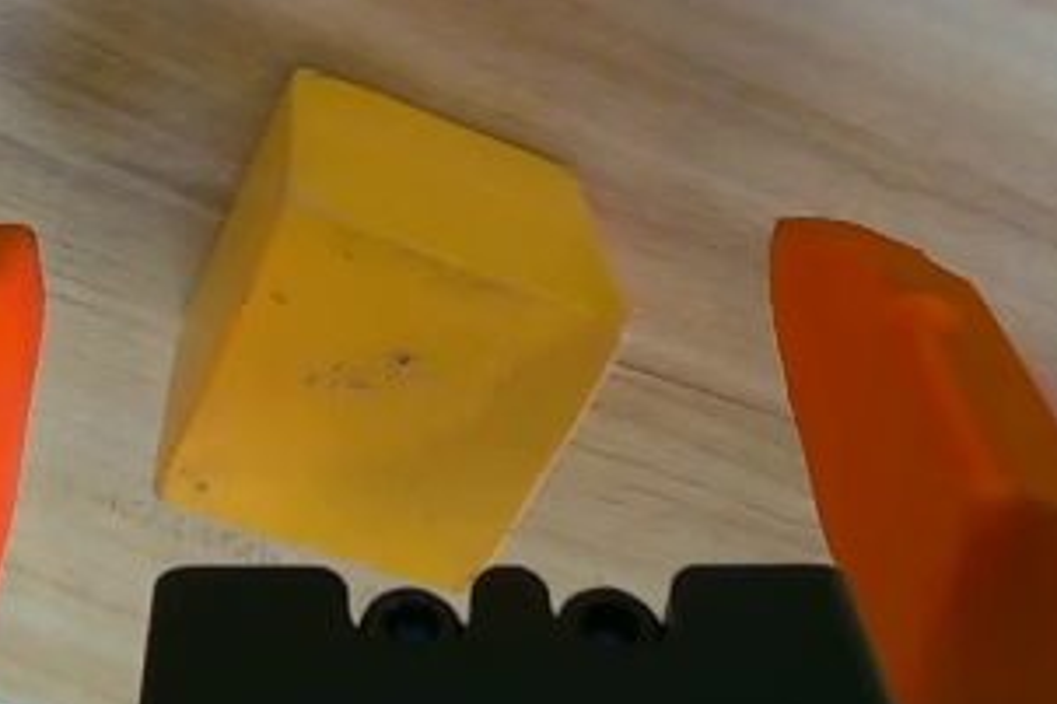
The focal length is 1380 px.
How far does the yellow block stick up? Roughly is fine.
4 centimeters
